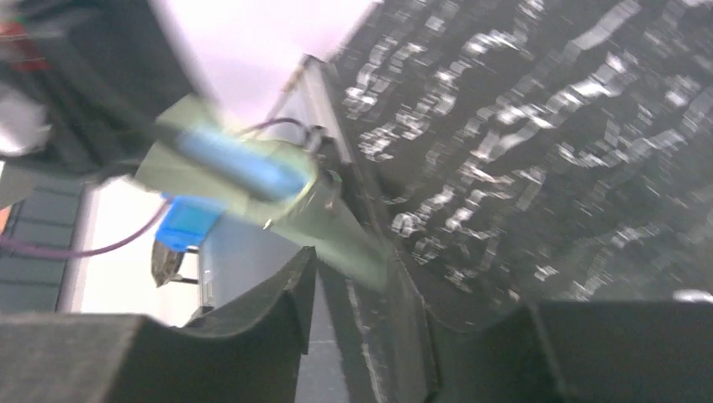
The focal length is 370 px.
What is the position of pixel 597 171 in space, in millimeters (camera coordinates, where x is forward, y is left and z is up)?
(300, -200, 28)

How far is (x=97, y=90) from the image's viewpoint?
0.538ft

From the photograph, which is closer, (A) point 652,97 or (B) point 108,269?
(A) point 652,97

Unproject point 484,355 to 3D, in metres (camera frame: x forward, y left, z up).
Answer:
(0.048, -0.017, -0.020)

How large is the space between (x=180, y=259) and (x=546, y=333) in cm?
159.2

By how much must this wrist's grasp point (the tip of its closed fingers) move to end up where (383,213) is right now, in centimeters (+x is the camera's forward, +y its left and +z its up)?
(33.2, -3.7, 0.8)

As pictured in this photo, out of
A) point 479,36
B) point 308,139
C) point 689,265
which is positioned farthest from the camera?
point 308,139

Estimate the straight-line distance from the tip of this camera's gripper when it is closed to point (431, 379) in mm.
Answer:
82

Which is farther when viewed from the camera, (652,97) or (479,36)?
(479,36)

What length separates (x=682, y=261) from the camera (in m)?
0.25

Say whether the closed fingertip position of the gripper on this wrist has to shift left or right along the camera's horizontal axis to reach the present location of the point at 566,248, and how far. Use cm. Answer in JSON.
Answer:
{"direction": "right", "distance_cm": 17.9}

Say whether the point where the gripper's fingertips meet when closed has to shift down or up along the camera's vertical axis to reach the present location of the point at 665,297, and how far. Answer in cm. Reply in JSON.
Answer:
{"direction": "down", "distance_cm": 4.6}

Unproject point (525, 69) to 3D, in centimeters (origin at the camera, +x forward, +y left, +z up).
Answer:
(37.0, -17.2, 13.9)

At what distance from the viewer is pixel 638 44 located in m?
0.30

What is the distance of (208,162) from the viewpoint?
0.20 m

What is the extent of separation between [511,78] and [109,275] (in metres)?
2.22

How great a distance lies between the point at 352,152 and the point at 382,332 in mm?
267

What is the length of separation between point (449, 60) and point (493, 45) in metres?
0.06

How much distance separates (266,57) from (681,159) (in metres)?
0.65

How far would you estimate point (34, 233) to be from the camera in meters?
2.11

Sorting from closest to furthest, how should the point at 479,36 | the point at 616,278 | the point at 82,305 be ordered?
the point at 616,278
the point at 479,36
the point at 82,305

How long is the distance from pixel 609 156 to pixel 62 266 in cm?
258.7

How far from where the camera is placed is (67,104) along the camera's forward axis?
0.569 feet

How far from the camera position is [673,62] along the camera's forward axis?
0.28 m

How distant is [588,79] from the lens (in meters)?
0.32

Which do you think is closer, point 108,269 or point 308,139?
point 308,139

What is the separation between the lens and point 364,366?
446 millimetres
